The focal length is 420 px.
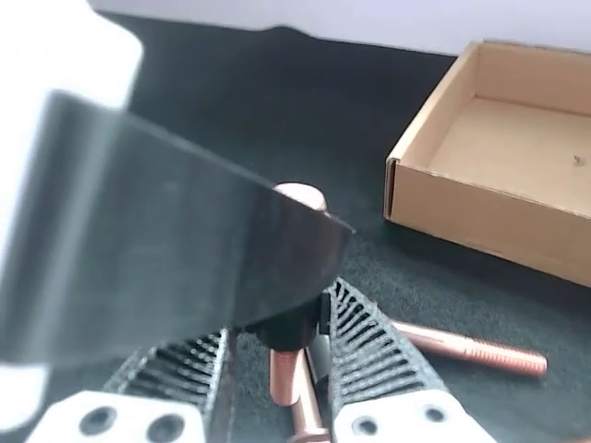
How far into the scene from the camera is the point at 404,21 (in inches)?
15.46

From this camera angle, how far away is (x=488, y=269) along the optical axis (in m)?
0.214

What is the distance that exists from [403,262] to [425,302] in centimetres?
2.6

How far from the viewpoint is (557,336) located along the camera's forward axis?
18.6 centimetres

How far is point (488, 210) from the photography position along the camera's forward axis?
0.192 meters

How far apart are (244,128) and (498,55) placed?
0.190m

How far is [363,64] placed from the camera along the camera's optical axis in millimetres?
397

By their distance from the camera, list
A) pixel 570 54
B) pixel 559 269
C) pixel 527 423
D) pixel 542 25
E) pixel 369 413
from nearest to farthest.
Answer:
1. pixel 369 413
2. pixel 527 423
3. pixel 559 269
4. pixel 570 54
5. pixel 542 25

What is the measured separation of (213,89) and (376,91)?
14.6 centimetres

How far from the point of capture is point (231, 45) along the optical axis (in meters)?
0.461

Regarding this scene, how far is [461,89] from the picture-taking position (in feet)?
0.934

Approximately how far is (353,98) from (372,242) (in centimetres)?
16.2

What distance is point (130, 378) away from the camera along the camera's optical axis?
0.083m

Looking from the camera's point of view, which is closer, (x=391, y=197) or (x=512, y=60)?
(x=391, y=197)

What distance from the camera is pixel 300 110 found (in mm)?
343

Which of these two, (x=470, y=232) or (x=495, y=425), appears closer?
(x=495, y=425)

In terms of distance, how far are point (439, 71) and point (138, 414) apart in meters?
0.373

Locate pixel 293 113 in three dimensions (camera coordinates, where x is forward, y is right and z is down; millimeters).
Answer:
(340, 0, -83)

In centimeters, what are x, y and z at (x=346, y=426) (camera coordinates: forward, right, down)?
(7.3, 0.9, 3.7)

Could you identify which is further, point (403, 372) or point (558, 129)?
point (558, 129)

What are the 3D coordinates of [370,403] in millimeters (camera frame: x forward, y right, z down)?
(79, 15, 35)

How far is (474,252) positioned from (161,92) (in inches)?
12.10

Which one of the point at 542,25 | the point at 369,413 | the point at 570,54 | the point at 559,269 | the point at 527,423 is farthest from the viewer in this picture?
the point at 542,25
